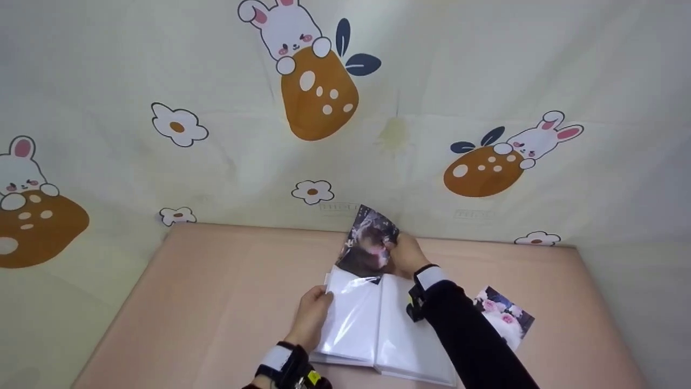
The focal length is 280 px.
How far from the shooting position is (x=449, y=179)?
1.706 ft

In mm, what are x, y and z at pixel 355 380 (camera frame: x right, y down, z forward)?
(10, 329, 495)

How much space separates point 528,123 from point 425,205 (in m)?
0.239

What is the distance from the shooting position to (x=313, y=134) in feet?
1.372

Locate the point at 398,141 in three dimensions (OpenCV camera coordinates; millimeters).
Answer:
(80, -84, 468)

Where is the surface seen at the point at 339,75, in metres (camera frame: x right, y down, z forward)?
(-0.014, -0.145, 0.350)

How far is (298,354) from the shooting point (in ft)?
1.383

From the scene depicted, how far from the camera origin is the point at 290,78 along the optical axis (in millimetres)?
398

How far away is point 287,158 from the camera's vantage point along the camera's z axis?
0.511m

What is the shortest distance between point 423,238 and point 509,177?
23.6 centimetres

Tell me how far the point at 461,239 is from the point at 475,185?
0.189 meters

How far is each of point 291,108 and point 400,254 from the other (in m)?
0.324

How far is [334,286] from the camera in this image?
55.5cm

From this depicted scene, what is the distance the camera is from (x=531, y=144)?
1.449ft

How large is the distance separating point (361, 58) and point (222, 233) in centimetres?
56.7

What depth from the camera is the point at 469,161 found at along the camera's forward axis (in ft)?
1.601

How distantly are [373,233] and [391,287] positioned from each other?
0.117 m

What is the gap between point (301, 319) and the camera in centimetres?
46.3
